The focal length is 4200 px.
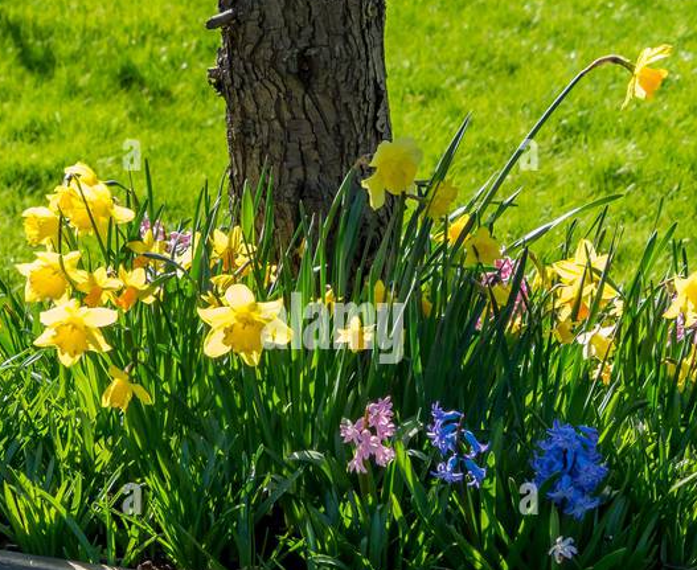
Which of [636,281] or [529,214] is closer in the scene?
[636,281]

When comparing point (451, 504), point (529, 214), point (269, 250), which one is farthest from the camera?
point (529, 214)

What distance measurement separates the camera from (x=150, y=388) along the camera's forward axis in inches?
299

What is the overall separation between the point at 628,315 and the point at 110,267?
101 centimetres

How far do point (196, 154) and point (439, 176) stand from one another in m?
5.68

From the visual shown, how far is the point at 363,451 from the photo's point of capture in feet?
23.1

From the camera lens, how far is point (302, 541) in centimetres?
714

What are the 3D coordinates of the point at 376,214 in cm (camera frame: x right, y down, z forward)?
(6, -14, 837)

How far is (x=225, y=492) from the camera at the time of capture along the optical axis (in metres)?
7.19

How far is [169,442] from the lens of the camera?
7385mm

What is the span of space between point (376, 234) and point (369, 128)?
21 cm

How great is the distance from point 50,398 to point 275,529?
0.62m

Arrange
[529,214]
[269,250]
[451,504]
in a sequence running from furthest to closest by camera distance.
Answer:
[529,214] → [269,250] → [451,504]

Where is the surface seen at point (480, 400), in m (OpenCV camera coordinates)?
(0.24, 0.20, 7.48)

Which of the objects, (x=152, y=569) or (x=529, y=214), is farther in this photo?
(x=529, y=214)

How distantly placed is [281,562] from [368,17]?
4.52 feet

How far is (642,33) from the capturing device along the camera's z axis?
587 inches

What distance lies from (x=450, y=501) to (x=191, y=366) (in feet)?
2.70

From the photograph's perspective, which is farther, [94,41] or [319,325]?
[94,41]

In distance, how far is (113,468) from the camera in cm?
754

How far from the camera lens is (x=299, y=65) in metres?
8.17

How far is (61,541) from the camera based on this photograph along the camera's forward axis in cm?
726

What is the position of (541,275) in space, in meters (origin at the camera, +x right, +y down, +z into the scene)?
(0.39, -0.02, 8.58)
